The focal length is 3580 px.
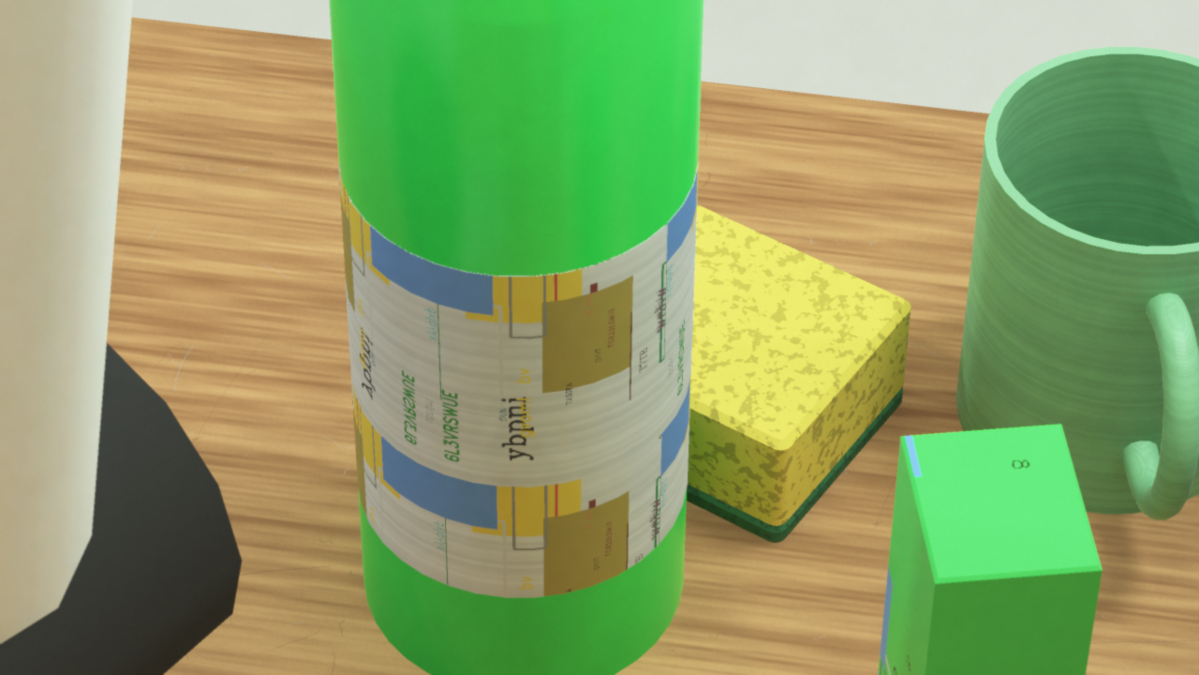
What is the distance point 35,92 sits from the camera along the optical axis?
615mm

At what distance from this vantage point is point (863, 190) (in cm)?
109.7

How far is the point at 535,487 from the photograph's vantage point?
0.897 m

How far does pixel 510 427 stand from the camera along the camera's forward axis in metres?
0.881

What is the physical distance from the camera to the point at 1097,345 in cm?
95.8

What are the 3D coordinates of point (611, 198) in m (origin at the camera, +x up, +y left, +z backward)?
(0.032, -0.003, -0.836)

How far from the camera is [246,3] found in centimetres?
259.0

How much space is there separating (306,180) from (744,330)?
0.172 meters

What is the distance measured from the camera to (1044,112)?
99.5 centimetres

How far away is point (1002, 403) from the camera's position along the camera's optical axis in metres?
0.994

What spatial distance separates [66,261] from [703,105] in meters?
0.485

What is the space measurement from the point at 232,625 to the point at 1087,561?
29.8cm

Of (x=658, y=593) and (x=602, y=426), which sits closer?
(x=602, y=426)

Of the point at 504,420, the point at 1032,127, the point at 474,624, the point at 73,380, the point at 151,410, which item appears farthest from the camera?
the point at 1032,127

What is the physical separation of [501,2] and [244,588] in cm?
25.0

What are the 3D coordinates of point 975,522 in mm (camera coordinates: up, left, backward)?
(-39, -80, -761)

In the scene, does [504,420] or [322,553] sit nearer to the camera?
[504,420]

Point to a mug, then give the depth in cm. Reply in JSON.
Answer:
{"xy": [1084, 294], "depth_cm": 94.7}
